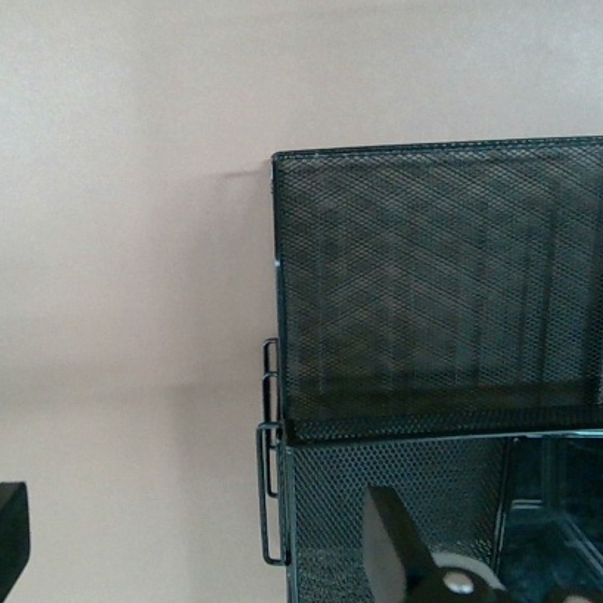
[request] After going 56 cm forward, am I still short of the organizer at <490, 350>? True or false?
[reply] False
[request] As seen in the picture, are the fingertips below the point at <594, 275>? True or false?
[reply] True.
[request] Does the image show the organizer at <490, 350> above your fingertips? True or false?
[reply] True.
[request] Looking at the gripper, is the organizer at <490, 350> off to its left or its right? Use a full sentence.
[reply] The side of the gripper that the organizer at <490, 350> is on is the right.
